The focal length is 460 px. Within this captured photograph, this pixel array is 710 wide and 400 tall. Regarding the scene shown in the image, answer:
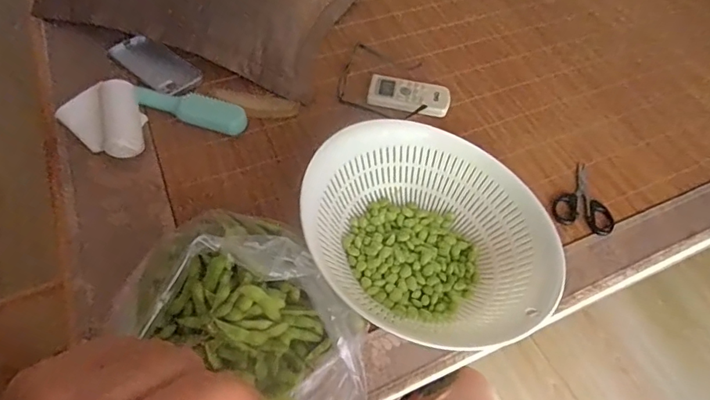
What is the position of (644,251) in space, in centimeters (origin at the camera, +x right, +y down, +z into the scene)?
(36.8, 6.5, 59.0)

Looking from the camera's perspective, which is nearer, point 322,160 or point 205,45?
point 322,160

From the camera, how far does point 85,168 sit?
0.606m

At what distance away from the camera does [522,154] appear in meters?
0.669

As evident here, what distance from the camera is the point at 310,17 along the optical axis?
0.785m

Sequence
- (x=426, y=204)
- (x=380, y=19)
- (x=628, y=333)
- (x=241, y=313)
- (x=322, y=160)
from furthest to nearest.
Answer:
(x=628, y=333)
(x=380, y=19)
(x=426, y=204)
(x=322, y=160)
(x=241, y=313)

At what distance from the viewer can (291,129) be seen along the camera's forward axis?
667 millimetres

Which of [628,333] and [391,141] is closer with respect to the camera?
[391,141]

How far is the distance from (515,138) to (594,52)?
291mm

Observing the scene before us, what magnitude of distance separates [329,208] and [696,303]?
97.7cm

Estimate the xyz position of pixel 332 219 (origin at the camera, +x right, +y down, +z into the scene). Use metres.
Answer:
(-0.027, 0.023, 0.538)

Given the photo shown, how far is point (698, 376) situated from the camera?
1001 millimetres

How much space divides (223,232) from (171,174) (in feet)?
0.582

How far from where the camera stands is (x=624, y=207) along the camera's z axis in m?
0.629

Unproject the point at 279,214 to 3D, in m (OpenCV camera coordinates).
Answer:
(-0.096, 0.018, 0.587)

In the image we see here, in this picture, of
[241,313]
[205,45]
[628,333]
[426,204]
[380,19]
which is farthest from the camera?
[628,333]

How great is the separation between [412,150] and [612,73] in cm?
45.5

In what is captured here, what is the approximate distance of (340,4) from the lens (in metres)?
0.837

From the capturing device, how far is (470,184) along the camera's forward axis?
1.885 ft

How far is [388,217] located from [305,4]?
17.13 inches

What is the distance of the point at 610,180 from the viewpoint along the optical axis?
0.656 m

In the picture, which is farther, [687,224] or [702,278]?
[702,278]

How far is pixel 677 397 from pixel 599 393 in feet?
0.449
